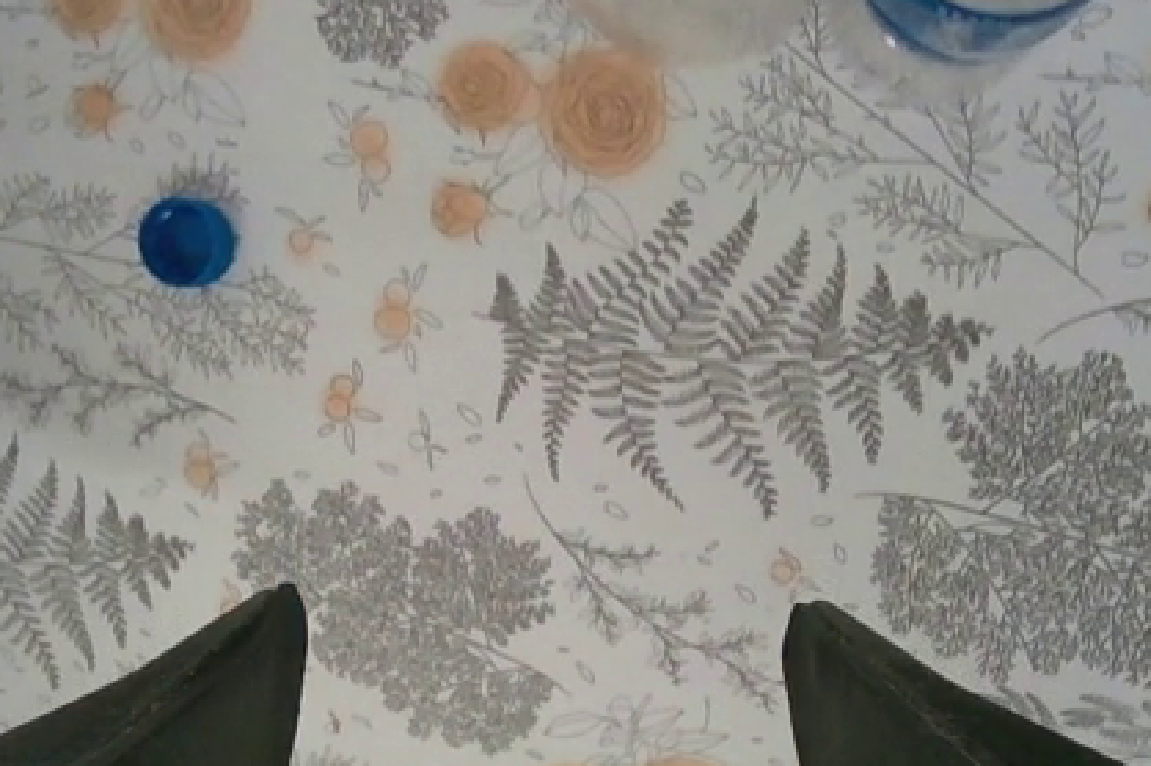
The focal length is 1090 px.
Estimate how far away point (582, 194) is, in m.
0.350
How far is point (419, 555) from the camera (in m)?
0.386
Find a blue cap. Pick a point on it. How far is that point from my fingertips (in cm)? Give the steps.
Where the fingertips would meet: at (543, 617), depth ≈ 14.9 cm
Blue cap: at (185, 235), depth ≈ 37.9 cm
Forward = object depth − fingertip depth = 37.9 − 14.9 = 23.0 cm
Right of the fingertips ≈ -12.8 cm
Down from the fingertips ≈ -10.4 cm
Distance = √(forward² + right² + down²) = √(23.0² + (-12.8)² + (-10.4)²) = 28.3 cm
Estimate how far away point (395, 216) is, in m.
0.365
